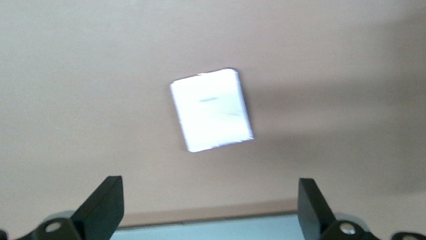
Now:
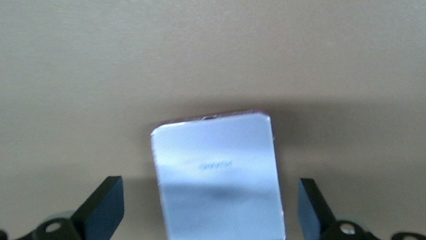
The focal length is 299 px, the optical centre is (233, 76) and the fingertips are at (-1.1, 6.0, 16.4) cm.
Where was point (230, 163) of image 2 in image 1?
[216, 98]
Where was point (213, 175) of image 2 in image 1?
[207, 105]
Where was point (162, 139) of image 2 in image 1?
[177, 88]
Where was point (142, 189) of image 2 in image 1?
[169, 119]
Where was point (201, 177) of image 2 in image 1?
[201, 108]
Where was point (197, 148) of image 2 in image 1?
[197, 92]
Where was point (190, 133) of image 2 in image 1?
[191, 83]
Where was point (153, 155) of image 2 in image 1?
[173, 97]
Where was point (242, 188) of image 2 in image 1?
[224, 111]
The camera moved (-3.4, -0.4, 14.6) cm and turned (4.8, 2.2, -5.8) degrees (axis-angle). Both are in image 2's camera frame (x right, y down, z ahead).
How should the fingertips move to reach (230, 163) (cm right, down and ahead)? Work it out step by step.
Match in image 1: (216, 98)
Lens distortion: small
Corrected for the turn = (216, 98) rotated by (-4.8, -2.2, 5.8) degrees = (201, 121)
Parallax in y = 121 - 163 = -42 px
Pixels from centre = 121 - 76 = 45 px
Depth = (focal length * move down - pixels from centre * move ahead) / parallax = (299 * (-0.4) - 45 * 14.6) / (-42) = (-119.6 - 657) / (-42) = -776.6 / (-42) = 18.5 cm
Right of the camera = (x - centre x) * depth / focal length = (230 - 233) * 18.5 / 299 = -0.2 cm
Down from the camera = (y - centre y) * depth / focal length = (163 - 76) * 18.5 / 299 = 5.4 cm
From the fingertips = (right, down, depth) - fingertips = (-0.2, 5.4, 18.5) - (-1.1, 6.0, 16.4) = (0.9, -0.6, 2.1) cm
Is that point where the fingertips would close? no
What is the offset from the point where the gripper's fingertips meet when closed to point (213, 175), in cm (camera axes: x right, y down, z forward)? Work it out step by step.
Match in image 1: (207, 105)
Lens distortion: small
Corrected for the turn = (207, 105) rotated by (-4.8, -2.2, 5.8) degrees = (191, 127)
Parallax in y = 127 - 175 = -48 px
Pixels from centre = 127 - 76 = 51 px
Depth = (focal length * move down - pixels from centre * move ahead) / parallax = (299 * (-0.4) - 51 * 14.6) / (-48) = (-119.6 - 744.6) / (-48) = -864.2 / (-48) = 18.0 cm
Right of the camera = (x - centre x) * depth / focal length = (213 - 233) * 18.0 / 299 = -1.2 cm
Down from the camera = (y - centre y) * depth / focal length = (175 - 76) * 18.0 / 299 = 6.0 cm
From the fingertips = (right, down, depth) - fingertips = (-1.2, 6.0, 18.0) - (-1.1, 6.0, 16.4) = (-0.1, 0.0, 1.6) cm
Is that point where the fingertips would close? no
